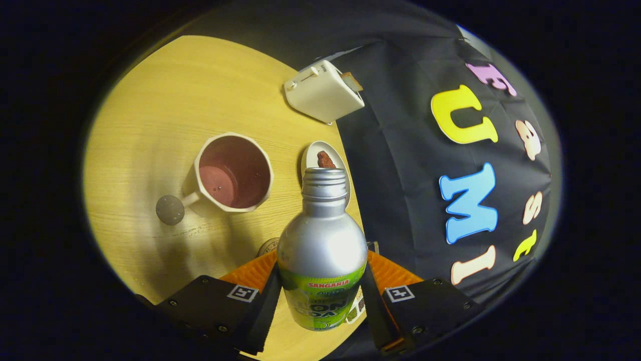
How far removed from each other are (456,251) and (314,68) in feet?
2.998

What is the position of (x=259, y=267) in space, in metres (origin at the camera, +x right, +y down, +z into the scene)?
(-0.050, 0.070, 0.104)

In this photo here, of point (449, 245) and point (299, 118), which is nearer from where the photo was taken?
point (299, 118)

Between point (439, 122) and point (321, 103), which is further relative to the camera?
point (439, 122)

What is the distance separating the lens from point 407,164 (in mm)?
594

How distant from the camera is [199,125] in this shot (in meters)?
0.185

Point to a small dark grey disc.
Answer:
(170, 209)

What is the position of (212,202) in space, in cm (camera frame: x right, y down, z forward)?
(-8.9, 1.4, 10.8)

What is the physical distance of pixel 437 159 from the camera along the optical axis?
1.752 feet

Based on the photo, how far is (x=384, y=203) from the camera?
2.105 feet

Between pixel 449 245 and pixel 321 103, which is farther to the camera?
pixel 449 245

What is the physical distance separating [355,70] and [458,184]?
0.807m

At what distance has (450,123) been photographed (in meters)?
0.487

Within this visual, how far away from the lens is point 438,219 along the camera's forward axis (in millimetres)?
536

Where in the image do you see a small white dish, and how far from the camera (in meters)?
(319, 146), 0.436 meters

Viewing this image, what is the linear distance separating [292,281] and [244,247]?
5.74 inches

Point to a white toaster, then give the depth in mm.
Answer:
(323,90), 339 mm

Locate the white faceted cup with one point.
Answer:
(234, 172)

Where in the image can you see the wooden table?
(165,105)

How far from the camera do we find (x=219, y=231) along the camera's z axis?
0.593ft

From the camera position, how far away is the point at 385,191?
0.638 m

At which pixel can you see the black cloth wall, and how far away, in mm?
(425, 150), 554 mm

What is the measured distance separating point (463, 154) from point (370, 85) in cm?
55.6
